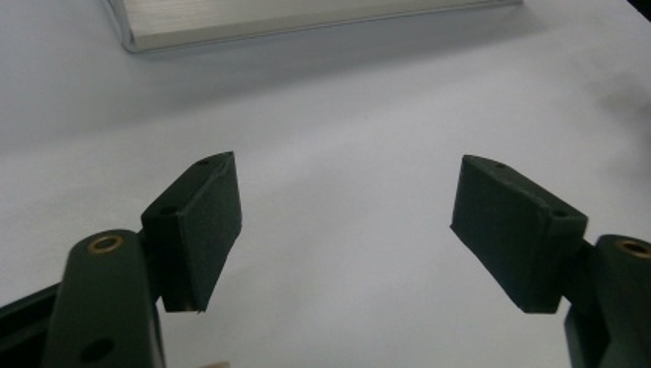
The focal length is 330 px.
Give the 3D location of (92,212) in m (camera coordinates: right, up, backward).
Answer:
(-0.102, -0.012, -0.145)

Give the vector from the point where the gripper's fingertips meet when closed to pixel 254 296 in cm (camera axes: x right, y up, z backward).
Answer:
(-3.7, -5.5, -4.1)

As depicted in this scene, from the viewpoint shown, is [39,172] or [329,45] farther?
[329,45]

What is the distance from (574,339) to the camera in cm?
6.7

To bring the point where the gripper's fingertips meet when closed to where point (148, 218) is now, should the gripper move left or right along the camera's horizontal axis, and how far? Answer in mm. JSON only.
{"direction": "left", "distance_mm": 43}

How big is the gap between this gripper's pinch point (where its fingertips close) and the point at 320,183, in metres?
0.078

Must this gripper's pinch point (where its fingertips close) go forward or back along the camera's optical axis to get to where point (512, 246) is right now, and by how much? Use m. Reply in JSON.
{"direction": "back", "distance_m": 0.025}

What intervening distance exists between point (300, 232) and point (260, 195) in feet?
0.092

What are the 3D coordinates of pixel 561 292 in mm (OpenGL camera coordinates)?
(54, -25, -76)

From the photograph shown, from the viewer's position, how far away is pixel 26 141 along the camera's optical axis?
0.490 feet

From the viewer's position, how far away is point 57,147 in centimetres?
15.2

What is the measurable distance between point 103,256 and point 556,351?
0.728 ft

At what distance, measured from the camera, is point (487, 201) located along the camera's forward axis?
0.091m

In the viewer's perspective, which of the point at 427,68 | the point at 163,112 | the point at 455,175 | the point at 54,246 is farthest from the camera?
the point at 427,68

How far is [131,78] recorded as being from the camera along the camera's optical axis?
18.0cm

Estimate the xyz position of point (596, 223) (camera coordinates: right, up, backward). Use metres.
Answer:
(0.198, -0.028, -0.242)

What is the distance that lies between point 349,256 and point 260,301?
0.162 ft

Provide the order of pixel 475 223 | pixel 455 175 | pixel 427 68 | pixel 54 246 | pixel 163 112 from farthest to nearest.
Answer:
1. pixel 427 68
2. pixel 455 175
3. pixel 163 112
4. pixel 54 246
5. pixel 475 223

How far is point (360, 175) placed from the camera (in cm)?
19.6

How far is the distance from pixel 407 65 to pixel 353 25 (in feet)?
0.170

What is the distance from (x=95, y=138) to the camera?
159 mm

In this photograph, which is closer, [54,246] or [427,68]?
[54,246]

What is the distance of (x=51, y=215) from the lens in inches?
5.50

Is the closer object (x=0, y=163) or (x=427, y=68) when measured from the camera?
(x=0, y=163)

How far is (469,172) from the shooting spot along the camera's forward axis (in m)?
0.099

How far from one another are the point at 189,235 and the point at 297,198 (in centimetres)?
10.3
